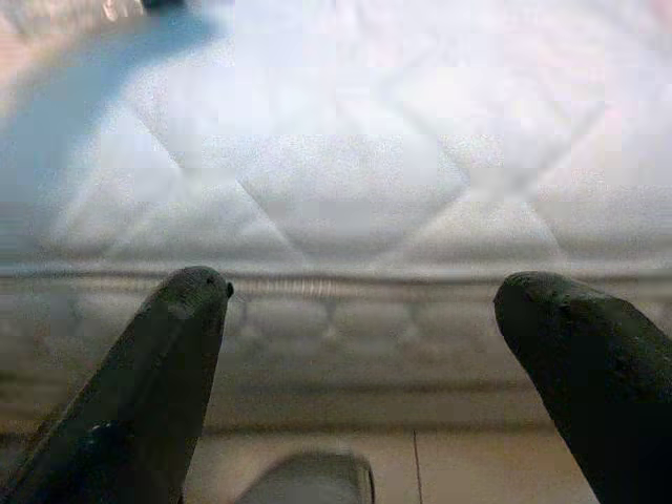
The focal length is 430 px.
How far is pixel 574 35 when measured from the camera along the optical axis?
0.317 metres

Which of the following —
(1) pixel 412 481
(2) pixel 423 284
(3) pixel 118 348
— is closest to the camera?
(3) pixel 118 348

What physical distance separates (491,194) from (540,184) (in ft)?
0.107

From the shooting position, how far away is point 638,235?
0.951 ft

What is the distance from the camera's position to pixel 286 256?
0.297m

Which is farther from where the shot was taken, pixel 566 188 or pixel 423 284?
pixel 423 284

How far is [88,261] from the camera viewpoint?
11.64 inches

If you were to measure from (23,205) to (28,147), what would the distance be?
38 mm

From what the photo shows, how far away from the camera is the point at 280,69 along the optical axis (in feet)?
0.978

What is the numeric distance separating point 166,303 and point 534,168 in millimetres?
265

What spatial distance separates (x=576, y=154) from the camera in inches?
10.97

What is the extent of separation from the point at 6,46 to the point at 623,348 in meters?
0.405

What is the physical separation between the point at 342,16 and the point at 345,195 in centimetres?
15.6

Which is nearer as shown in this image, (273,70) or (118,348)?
(118,348)

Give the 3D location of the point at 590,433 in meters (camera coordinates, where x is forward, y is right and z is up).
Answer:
(0.074, 0.044, -0.033)

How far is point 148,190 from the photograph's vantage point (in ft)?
0.900

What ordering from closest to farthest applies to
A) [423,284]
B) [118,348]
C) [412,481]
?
1. [118,348]
2. [423,284]
3. [412,481]

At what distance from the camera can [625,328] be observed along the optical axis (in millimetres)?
67

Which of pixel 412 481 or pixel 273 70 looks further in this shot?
pixel 412 481

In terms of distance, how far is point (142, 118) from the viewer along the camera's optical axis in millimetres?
281

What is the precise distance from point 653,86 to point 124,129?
361mm

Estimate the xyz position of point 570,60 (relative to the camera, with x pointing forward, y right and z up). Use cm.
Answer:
(30.3, 16.8, 13.4)

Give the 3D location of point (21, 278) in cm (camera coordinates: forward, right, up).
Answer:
(30.3, -22.8, -2.3)
